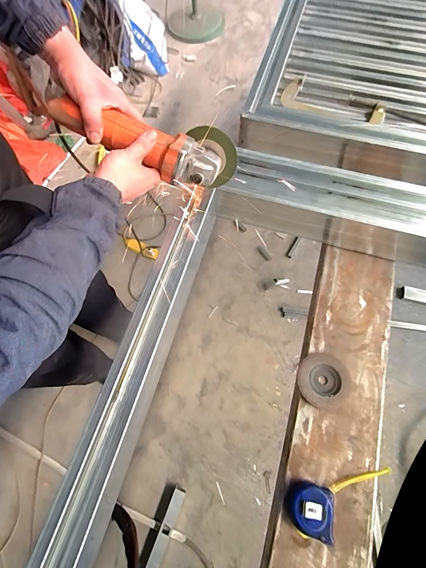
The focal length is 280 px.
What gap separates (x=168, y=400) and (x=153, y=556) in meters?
0.482

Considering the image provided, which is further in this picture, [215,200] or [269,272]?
[269,272]

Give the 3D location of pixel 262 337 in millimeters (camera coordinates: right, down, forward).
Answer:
(216, 234, 1221)

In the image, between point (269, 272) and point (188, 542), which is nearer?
point (188, 542)

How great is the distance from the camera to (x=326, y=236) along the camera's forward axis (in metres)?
0.600

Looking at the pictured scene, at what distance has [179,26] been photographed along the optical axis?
198.6 cm

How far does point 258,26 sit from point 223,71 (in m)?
0.546

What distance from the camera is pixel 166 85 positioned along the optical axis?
5.934ft

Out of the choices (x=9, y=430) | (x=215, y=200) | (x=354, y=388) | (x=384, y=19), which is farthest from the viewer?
(x=9, y=430)

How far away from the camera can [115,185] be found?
0.387 m

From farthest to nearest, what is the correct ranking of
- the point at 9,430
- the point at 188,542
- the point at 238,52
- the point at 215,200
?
1. the point at 238,52
2. the point at 9,430
3. the point at 188,542
4. the point at 215,200

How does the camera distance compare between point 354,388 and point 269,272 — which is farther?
point 269,272

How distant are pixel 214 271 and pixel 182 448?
0.755 meters

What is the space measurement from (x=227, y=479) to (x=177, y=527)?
0.226 metres

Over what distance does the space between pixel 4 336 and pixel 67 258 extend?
11.1 centimetres

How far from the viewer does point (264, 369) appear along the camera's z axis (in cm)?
117.3

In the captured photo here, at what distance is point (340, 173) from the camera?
0.569 m

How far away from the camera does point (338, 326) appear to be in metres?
0.554

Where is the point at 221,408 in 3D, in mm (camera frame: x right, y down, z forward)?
(35, 505, 1124)

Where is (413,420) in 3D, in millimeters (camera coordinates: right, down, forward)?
(790, 538, 1091)

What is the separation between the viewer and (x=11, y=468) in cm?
105.4

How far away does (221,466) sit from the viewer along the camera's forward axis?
1045mm

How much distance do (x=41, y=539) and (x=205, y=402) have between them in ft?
2.671
